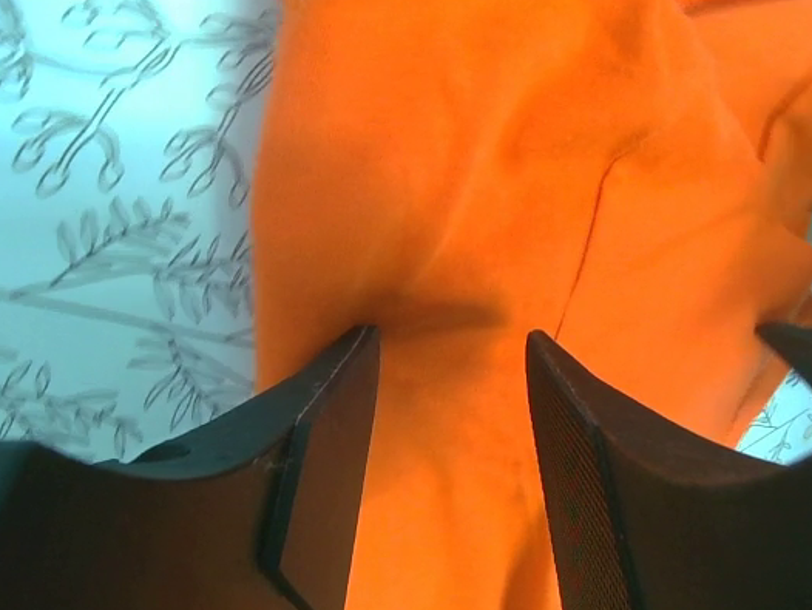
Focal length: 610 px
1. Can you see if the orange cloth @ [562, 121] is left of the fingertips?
no
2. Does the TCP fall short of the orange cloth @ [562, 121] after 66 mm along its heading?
no
